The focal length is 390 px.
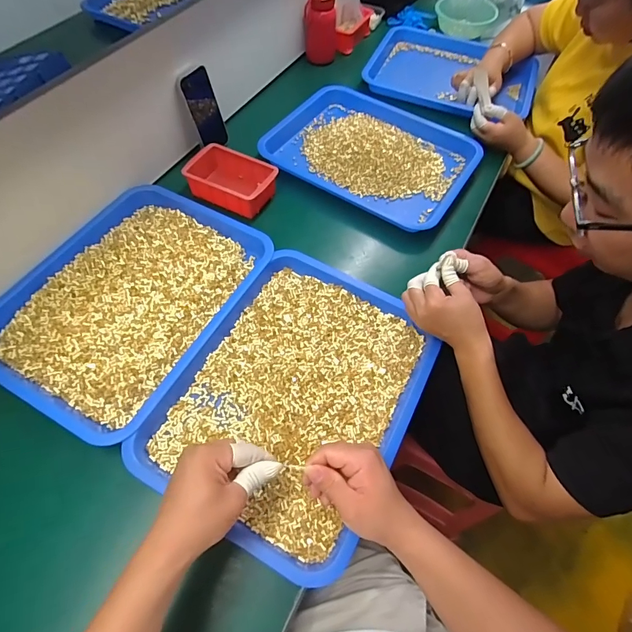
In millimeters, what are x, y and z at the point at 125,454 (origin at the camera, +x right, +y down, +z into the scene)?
(-226, 165, 461)

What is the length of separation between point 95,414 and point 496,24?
146.3 cm

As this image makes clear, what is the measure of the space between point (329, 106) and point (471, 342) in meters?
0.647

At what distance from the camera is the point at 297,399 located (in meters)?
0.522

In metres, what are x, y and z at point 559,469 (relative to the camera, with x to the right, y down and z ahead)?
(0.282, 0.178, 0.448)

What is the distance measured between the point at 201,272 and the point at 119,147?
0.310m

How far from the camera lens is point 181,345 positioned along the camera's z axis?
55.9cm

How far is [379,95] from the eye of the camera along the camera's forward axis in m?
0.913

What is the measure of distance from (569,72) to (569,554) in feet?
4.198

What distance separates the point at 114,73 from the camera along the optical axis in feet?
2.070

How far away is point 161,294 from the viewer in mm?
584

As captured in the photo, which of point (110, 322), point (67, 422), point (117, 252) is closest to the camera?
point (67, 422)

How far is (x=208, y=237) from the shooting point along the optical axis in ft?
2.133

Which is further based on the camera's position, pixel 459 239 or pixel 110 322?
pixel 459 239

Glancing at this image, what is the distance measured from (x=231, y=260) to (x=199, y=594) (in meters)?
0.447

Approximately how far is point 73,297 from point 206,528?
42.2cm

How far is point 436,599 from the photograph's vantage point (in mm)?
375

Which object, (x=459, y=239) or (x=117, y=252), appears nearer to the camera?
(x=117, y=252)

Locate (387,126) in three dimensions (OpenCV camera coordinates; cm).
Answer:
(15.3, -40.6, 83.0)

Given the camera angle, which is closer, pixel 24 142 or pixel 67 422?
pixel 67 422

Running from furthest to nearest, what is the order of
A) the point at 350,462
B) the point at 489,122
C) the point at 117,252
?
the point at 489,122, the point at 117,252, the point at 350,462

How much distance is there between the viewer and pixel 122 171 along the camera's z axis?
2.387ft

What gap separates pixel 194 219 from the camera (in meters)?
0.671
